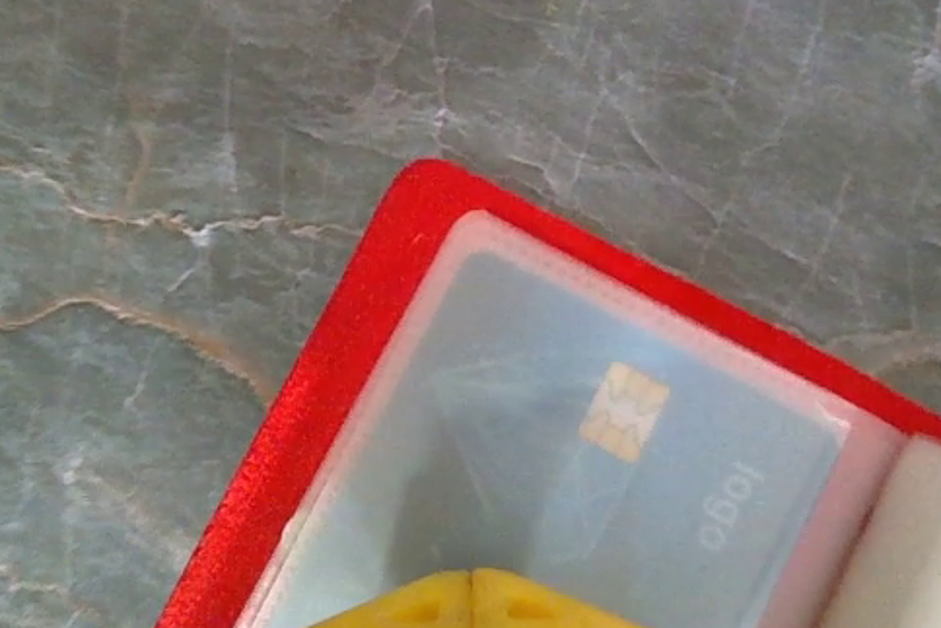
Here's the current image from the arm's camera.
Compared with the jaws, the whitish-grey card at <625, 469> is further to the right in the image.
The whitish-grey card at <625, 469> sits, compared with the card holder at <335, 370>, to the right in the photo.
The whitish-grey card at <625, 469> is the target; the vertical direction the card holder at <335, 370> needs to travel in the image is down.
